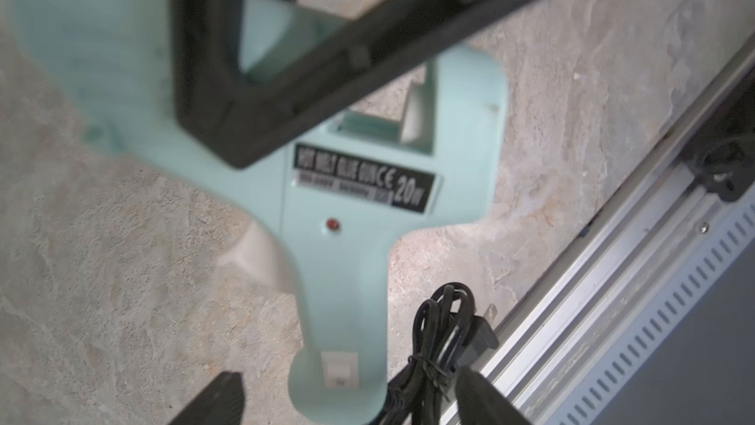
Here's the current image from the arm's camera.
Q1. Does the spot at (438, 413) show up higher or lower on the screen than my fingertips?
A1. lower

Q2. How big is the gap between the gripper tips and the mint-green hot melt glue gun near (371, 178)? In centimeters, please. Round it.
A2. 6 centimeters

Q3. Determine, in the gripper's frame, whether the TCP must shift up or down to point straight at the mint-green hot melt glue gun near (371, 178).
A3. up

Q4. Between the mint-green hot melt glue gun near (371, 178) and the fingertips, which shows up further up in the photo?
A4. the mint-green hot melt glue gun near (371, 178)

